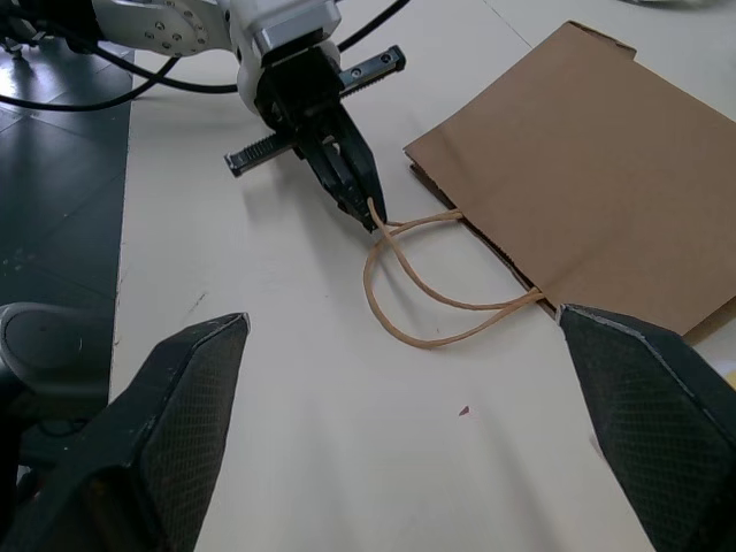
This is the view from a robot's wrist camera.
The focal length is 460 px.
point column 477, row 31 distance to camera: 16.7 in
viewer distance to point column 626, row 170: 10.1 in
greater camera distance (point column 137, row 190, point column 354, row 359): point column 137, row 190
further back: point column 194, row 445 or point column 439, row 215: point column 439, row 215
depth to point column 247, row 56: 9.5 in
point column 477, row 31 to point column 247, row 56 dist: 10.9 in
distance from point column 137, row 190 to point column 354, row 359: 7.4 in
